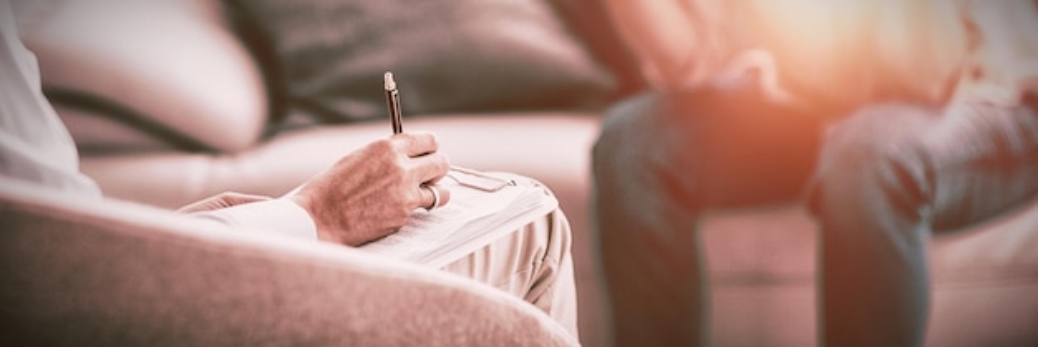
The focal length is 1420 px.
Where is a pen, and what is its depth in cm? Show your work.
Pixel: (393, 102)
Opposite edges: (388, 72), (397, 133)
Span in the image = sqrt((397 - 388)^2 + (133 - 72)^2) = 62 px
True span ≈ 4.7 cm
Distance = focal length * true span / span in the image = 1420 * 4.7 / 62 = 107.6 cm
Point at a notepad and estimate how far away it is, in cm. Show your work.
Pixel: (466, 218)
Opposite edges: (360, 248), (544, 186)
Span in the image = sqrt((544 - 360)^2 + (248 - 186)^2) = 194 px
True span ≈ 13.8 cm
Distance = focal length * true span / span in the image = 1420 * 13.8 / 194 = 101.0 cm
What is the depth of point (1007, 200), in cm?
134.5
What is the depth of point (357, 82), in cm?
143.6
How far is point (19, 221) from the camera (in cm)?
68.3
